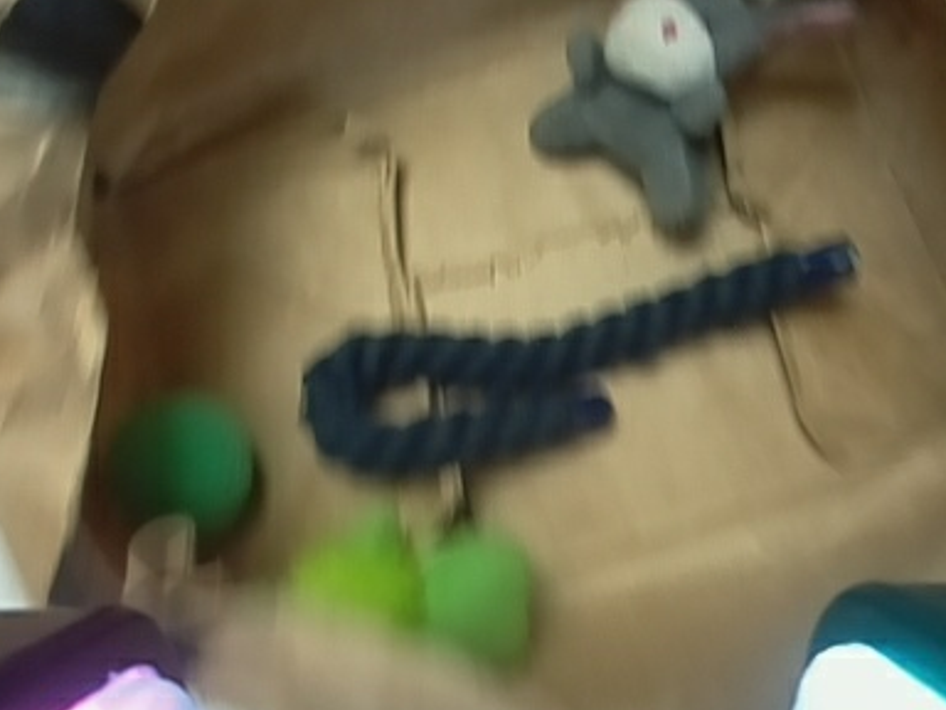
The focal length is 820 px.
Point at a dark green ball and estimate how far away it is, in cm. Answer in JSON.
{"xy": [188, 464], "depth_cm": 22.8}
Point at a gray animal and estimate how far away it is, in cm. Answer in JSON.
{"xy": [663, 87], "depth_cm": 21.4}
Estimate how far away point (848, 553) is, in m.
0.219
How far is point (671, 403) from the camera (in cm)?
23.9
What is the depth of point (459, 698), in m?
0.124
